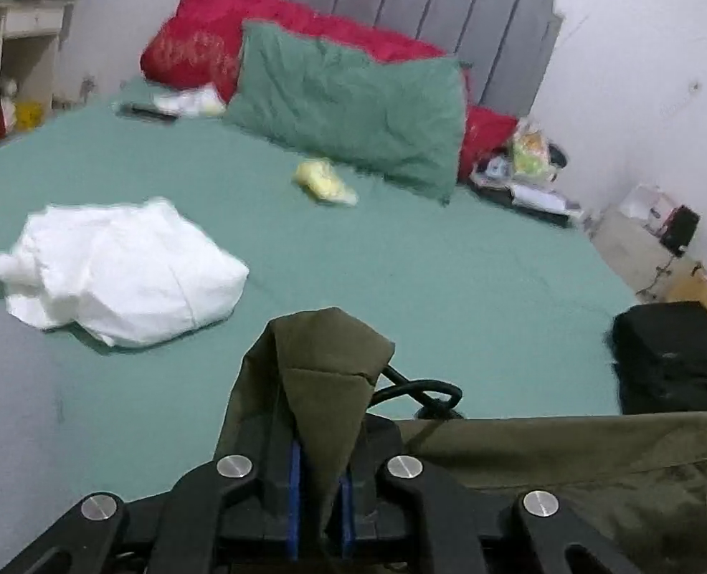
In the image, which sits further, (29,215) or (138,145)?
(138,145)

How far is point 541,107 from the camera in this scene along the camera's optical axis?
1.769m

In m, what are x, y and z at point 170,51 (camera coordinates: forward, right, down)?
(1.097, -0.533, -0.698)

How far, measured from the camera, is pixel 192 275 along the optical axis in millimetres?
438

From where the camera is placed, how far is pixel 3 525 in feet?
0.534

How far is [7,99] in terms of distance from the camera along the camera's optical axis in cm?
124.4

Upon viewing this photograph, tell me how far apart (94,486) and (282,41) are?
1.174 meters

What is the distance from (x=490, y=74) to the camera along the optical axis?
1614 mm

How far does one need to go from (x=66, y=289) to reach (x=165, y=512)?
38.4 cm

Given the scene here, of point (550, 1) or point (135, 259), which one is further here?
point (550, 1)

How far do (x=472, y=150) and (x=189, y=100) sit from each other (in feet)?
2.704

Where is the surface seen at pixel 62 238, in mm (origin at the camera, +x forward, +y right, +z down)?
(387, -301, -48)

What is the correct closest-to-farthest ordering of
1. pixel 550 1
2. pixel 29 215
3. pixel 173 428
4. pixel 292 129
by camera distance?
1. pixel 173 428
2. pixel 29 215
3. pixel 292 129
4. pixel 550 1

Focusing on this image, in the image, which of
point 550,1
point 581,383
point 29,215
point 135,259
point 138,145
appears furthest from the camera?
point 550,1

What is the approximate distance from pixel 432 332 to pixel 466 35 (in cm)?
144.0

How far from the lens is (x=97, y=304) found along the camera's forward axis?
1.208ft

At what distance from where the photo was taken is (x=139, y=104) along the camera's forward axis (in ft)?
3.297

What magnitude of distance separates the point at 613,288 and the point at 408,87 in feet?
2.405

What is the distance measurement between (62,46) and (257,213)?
5.120 feet

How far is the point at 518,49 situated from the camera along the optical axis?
5.098 ft

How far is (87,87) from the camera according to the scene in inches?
60.14

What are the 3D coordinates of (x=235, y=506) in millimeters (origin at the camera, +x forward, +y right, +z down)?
(73, -21, 41)

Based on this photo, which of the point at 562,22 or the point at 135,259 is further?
the point at 562,22
